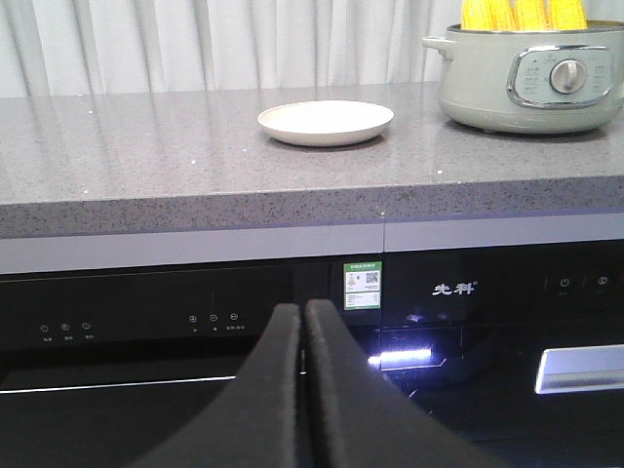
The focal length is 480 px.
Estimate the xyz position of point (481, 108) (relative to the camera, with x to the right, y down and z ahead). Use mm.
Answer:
(239, -140, 645)

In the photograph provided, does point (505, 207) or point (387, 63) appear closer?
point (505, 207)

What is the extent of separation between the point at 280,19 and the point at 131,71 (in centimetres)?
35.1

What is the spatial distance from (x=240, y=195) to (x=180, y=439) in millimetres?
458

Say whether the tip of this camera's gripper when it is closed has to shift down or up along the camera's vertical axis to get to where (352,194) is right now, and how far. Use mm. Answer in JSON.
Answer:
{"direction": "up", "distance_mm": 51}

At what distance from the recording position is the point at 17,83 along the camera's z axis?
108.3 cm

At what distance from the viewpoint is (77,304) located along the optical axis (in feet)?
1.861

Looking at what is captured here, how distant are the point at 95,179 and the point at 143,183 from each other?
6.4 cm

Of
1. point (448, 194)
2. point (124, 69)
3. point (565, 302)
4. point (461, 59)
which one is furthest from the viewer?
point (124, 69)

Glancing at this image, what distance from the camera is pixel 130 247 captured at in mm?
542

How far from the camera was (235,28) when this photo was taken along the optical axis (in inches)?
41.17

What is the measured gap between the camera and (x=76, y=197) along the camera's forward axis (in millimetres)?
520

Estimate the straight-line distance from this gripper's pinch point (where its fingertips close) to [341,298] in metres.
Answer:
0.477

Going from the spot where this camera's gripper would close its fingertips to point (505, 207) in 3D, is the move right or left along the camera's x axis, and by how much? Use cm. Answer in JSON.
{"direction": "right", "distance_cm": 22.5}

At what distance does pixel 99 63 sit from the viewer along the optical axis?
3.498ft

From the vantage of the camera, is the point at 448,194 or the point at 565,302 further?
the point at 565,302

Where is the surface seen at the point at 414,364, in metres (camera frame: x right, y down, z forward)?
(0.149, 0.197, 0.635)

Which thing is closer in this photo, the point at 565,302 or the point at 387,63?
the point at 565,302

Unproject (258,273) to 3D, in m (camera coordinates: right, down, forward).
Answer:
(-0.049, 0.070, 0.567)

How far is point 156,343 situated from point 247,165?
0.247 meters

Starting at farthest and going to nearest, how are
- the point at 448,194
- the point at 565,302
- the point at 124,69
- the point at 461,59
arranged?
the point at 124,69, the point at 461,59, the point at 565,302, the point at 448,194

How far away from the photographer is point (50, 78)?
1.076 meters

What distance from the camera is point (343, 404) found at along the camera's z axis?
0.244ft

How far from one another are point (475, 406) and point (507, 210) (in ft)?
0.987

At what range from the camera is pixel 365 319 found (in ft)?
1.977

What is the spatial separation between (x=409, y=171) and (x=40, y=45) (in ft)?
2.993

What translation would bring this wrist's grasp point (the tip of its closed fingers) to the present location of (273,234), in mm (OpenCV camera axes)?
(-31, -7, 424)
